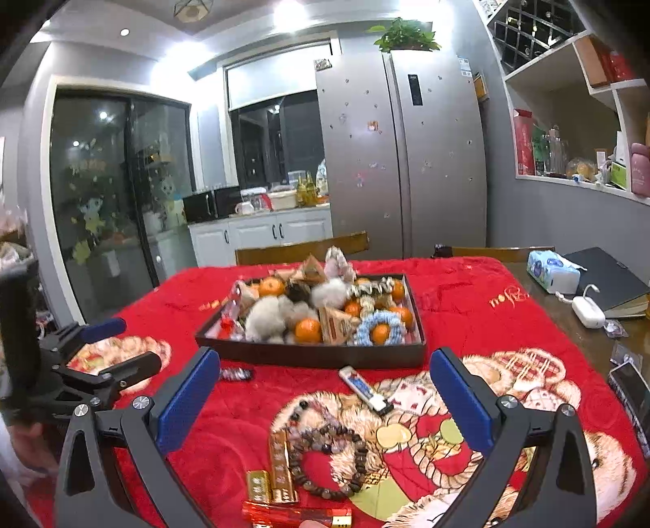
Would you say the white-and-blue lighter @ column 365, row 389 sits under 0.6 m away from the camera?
Yep.
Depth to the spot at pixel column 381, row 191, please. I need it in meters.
1.26
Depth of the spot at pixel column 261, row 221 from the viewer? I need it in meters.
1.89
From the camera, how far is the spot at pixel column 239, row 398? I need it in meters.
0.26
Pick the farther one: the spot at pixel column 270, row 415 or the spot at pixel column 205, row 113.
spot at pixel column 205, row 113
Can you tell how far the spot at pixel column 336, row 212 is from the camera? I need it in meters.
1.35
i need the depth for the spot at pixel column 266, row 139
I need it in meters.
2.06
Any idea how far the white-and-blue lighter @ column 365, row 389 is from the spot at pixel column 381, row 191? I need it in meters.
1.19
